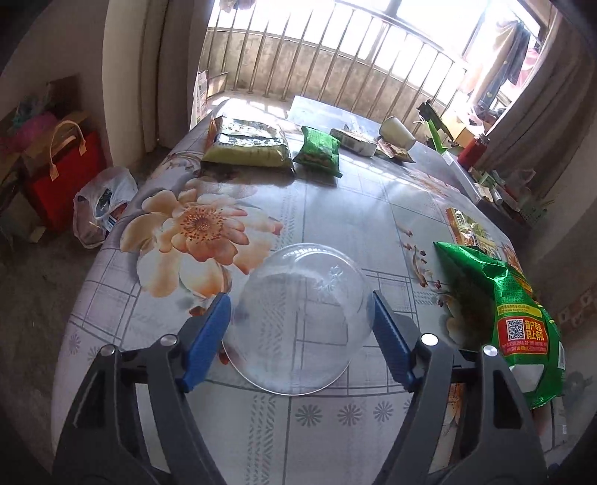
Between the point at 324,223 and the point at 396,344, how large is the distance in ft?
0.442

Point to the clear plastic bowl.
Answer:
(299, 317)

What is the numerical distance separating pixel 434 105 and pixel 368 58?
0.692 m

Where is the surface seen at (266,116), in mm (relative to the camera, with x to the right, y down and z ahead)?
(-47, -169, 288)

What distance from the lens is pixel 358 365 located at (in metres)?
0.126

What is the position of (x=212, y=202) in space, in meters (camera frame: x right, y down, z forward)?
(-0.071, -0.029, 0.176)

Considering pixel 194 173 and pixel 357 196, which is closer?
pixel 194 173

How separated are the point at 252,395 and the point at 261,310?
5.1 cm

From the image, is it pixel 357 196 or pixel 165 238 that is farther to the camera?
pixel 357 196

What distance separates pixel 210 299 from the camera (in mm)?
127

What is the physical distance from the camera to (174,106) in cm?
76.0

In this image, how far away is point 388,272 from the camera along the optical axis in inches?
7.22

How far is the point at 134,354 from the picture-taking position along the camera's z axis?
6.1 centimetres

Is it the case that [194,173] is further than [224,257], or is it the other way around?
[194,173]

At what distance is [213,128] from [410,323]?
24.5 cm

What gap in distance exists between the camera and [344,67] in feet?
4.667

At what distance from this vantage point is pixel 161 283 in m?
0.122

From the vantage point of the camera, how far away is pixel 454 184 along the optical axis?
499 millimetres
